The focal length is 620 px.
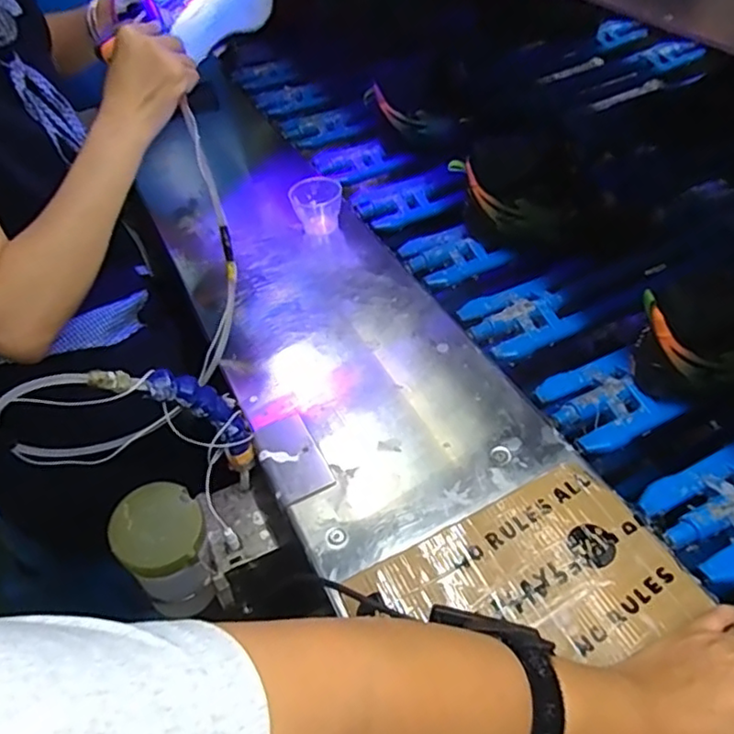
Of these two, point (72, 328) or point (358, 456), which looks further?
point (72, 328)

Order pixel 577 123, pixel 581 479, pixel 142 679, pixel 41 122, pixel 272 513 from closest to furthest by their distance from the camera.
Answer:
1. pixel 142 679
2. pixel 581 479
3. pixel 272 513
4. pixel 41 122
5. pixel 577 123

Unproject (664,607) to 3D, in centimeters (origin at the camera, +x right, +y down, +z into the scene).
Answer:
(20.6, 16.6, 42.6)

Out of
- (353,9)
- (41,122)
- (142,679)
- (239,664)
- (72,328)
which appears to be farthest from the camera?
(353,9)

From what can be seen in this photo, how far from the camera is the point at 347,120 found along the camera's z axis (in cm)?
106.6

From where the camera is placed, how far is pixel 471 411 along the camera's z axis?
56.1cm

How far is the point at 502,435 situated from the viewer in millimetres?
540

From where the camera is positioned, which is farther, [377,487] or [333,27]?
[333,27]

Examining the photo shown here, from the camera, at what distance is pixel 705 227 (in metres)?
0.772

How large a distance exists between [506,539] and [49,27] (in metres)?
0.873

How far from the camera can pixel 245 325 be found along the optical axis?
26.38 inches

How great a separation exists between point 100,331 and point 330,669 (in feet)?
2.108

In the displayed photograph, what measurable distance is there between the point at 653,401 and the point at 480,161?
33.9 cm

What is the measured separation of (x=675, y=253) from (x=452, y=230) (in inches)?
10.81

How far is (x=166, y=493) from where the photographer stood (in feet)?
1.705

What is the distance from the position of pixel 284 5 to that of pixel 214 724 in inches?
49.69

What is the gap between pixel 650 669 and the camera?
36.6cm

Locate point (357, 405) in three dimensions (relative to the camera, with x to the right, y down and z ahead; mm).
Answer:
(-9, 36, 580)

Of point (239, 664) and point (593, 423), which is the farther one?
point (593, 423)

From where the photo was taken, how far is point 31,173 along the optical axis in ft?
1.984

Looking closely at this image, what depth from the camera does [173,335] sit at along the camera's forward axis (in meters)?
0.834

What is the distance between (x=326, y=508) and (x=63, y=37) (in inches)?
29.97

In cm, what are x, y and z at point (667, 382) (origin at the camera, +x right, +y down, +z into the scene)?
(28.1, 1.4, 57.7)
